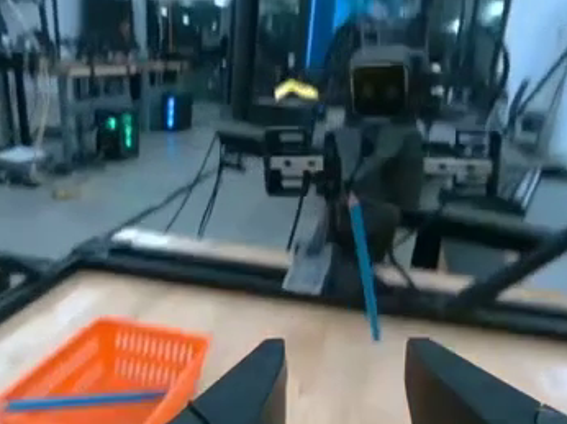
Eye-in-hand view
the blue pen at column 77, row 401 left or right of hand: left
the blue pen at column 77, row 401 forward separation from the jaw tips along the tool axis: 25.6 cm
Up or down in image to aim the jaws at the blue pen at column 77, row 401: down
